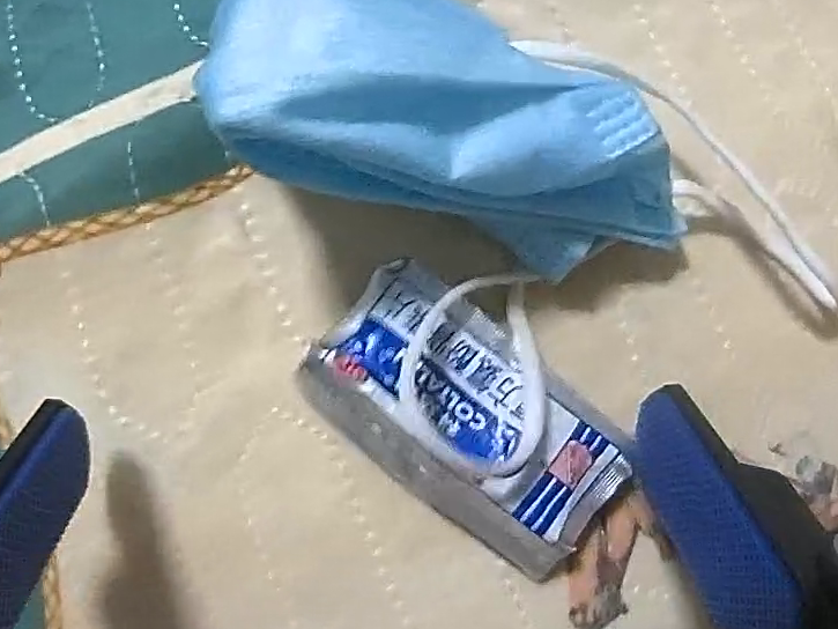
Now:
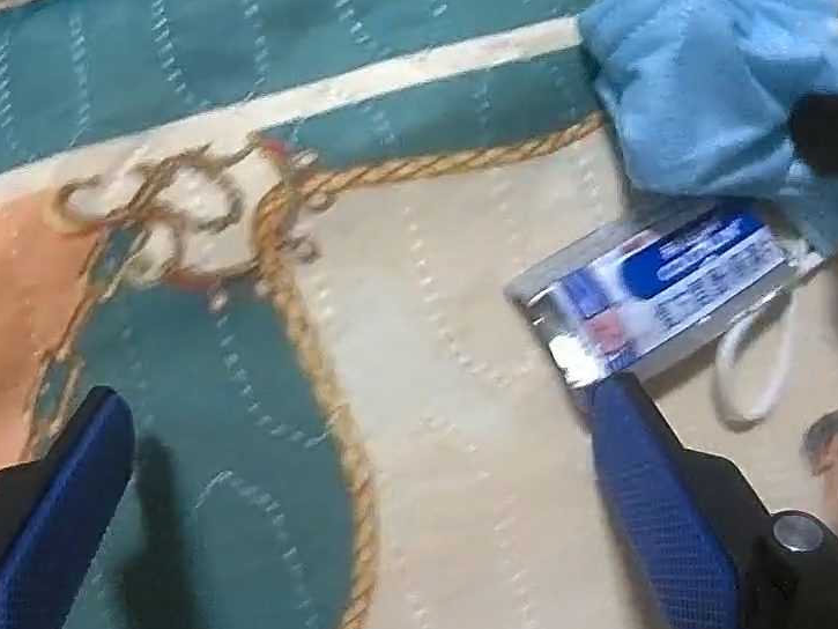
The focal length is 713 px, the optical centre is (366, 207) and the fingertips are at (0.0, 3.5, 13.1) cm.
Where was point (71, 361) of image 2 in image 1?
out of view
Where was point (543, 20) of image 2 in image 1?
[200, 59]
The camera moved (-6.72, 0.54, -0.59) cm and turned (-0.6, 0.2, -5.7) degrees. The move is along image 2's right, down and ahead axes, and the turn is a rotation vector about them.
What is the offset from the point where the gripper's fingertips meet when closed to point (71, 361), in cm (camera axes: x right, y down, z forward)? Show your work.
In image 1: out of view, so can't triangulate
Depth by eye ≈ 12.5 cm
Right of the camera ≈ -5.6 cm
Down from the camera ≈ 2.9 cm
Offset = (right, down, depth) - fingertips = (-5.6, 2.9, 12.5) - (0.0, 3.5, 13.1) = (-5.6, -0.6, -0.6) cm
Would the fingertips close on that exact spot? no
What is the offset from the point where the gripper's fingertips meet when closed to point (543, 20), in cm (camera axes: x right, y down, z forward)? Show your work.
In image 1: (200, 59)
Lens distortion: small
Without the rotation = (200, 59) rotated by (0.6, -0.2, 5.7) degrees = (213, 35)
Disparity in x = 213 - 543 = -330 px
Pixels from centre = 213 - 366 = -153 px
Depth = (focal length × move right - pixels from centre × move ahead) / disparity = (713 × (-6.72) - (-153) × (-0.59)) / (-330) = (-4791.36 - 90.27) / (-330) = -4881.63 / (-330) = 14.8 cm
Right of the camera ≈ 3.8 cm
Down from the camera ≈ -4.1 cm
Offset = (right, down, depth) - fingertips = (3.8, -4.1, 14.8) - (0.0, 3.5, 13.1) = (3.8, -7.6, 1.7) cm
Would the fingertips close on that exact spot? no
